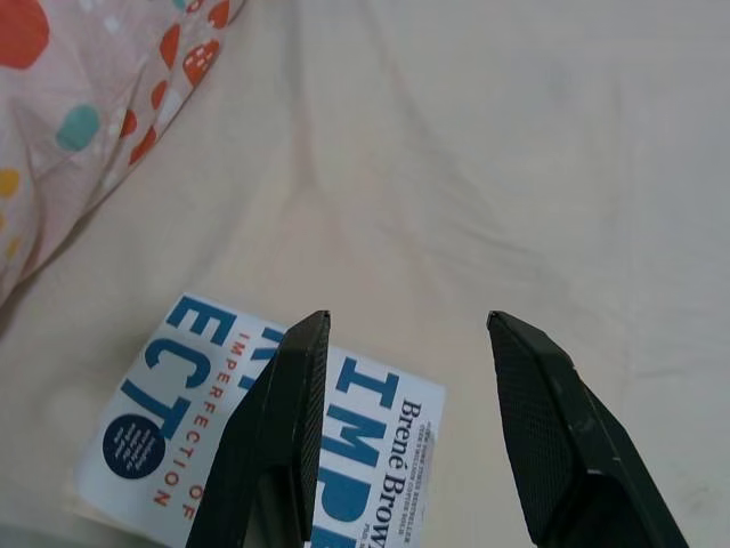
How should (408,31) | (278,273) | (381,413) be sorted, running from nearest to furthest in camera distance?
(381,413)
(278,273)
(408,31)

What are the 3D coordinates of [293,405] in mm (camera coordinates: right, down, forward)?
(-12, 23, 76)

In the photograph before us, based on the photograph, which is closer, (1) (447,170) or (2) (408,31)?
(1) (447,170)

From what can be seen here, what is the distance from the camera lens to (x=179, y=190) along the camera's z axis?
356mm

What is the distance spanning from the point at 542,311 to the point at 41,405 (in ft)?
1.130

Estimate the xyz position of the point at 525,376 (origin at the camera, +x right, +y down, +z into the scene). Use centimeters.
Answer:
(3.0, 2.1, 8.9)

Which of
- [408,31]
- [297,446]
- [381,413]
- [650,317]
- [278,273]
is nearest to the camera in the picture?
[297,446]

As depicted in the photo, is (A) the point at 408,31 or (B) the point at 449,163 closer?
(B) the point at 449,163

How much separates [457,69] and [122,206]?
335 mm

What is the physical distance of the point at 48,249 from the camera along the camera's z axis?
294mm

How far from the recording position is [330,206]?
1.198 feet

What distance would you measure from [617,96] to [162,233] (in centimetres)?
47.2

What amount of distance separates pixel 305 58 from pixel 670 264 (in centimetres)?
37.5

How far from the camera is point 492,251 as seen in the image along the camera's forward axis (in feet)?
1.229

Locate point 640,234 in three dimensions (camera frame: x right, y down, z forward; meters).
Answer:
(0.243, -0.029, 0.412)

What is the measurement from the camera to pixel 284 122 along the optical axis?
39.8 cm

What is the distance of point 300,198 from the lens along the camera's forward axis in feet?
1.198

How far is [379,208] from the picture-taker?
0.372 meters

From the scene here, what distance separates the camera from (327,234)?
1.159 ft

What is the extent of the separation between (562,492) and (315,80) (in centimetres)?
41.3

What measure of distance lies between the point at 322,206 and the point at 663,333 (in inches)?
11.39

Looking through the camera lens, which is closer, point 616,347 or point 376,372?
point 376,372

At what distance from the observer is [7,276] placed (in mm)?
265
